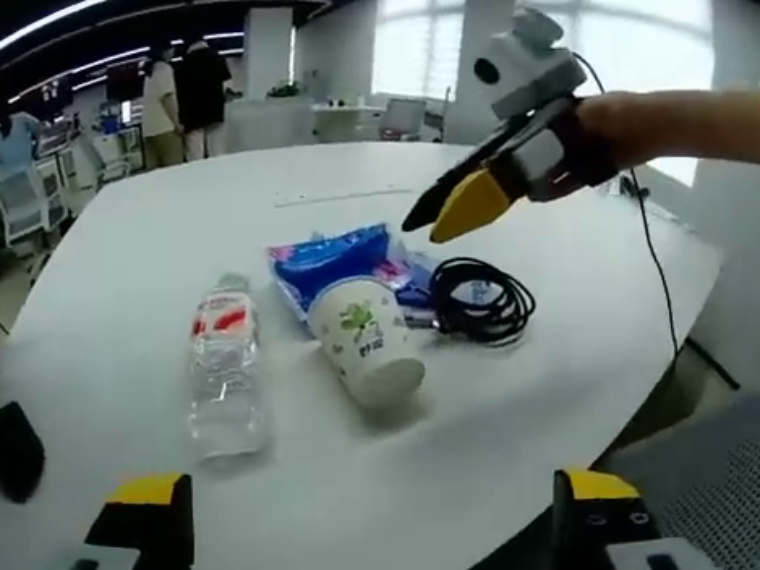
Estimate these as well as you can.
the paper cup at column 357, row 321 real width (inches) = 2.3
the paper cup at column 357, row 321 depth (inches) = 9.3
